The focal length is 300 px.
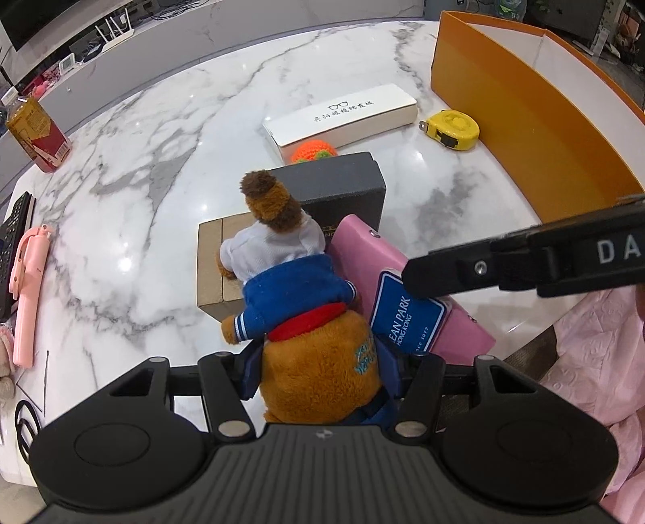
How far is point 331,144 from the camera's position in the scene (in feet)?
0.91

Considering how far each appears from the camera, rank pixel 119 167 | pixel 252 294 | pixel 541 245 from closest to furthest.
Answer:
pixel 541 245, pixel 252 294, pixel 119 167

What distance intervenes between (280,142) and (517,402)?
26.3 centimetres

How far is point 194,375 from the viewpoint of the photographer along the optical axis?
0.296 ft

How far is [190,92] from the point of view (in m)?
0.37

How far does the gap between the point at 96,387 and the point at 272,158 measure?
0.936 ft

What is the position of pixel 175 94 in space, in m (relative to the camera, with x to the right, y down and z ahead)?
(-0.232, -0.276, 0.376)

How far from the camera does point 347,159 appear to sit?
0.18m

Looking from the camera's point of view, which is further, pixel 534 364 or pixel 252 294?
pixel 534 364

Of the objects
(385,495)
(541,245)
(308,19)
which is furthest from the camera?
(308,19)

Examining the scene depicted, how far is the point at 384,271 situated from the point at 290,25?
1785 millimetres

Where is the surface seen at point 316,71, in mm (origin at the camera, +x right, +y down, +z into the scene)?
(-9, -283, 364)

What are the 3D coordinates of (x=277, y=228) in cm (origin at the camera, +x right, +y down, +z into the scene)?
(-1.8, -1.7, 12.1)

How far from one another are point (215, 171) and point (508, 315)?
0.31 meters

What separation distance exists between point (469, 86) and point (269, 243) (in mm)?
296

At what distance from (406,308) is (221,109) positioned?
348 millimetres

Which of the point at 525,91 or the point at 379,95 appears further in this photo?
the point at 379,95

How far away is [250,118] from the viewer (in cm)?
32.4

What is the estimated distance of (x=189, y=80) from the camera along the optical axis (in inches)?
15.44

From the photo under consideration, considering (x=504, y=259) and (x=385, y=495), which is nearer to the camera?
(x=385, y=495)

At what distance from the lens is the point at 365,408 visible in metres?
0.13

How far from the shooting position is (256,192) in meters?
0.11

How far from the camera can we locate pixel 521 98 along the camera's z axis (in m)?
0.20
